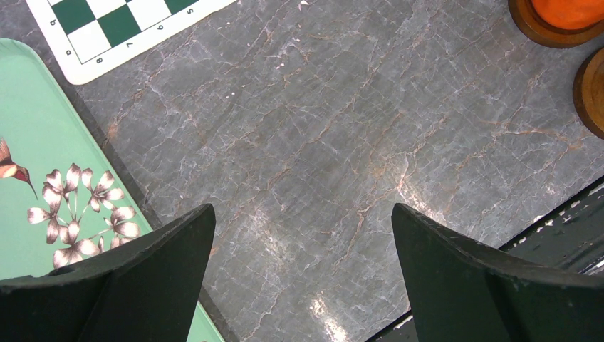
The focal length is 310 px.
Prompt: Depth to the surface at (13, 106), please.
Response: It's 32.5cm away.

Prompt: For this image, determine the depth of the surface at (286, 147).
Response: It's roughly 32.3cm from the lens.

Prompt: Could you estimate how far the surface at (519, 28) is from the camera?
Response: The camera is 32.5cm from the surface at (519, 28).

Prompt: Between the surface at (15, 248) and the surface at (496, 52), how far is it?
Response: That's roughly 54.5cm.

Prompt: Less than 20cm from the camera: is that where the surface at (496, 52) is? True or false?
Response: false

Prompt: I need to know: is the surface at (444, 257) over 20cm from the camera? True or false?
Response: false

